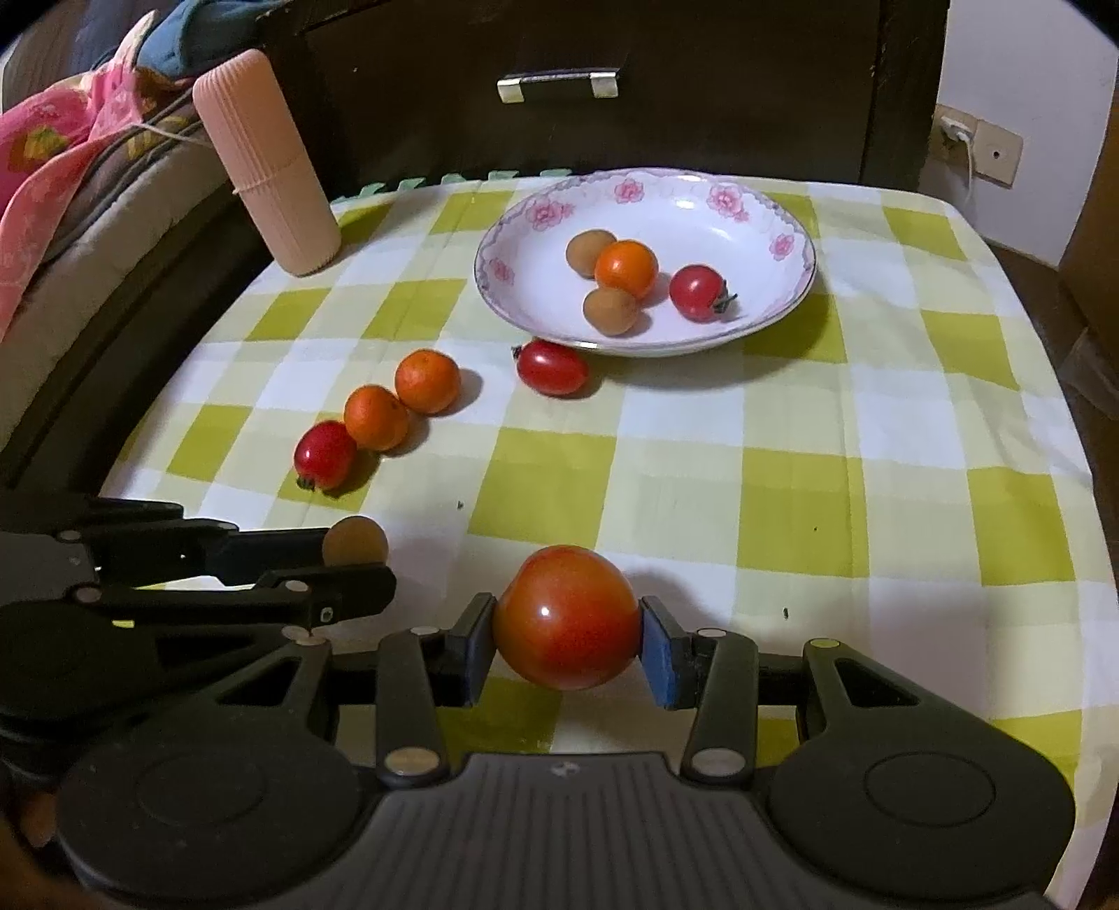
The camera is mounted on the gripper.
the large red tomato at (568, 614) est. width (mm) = 36
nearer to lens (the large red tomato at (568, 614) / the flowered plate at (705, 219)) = large red tomato
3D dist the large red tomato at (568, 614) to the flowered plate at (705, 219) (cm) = 27.9
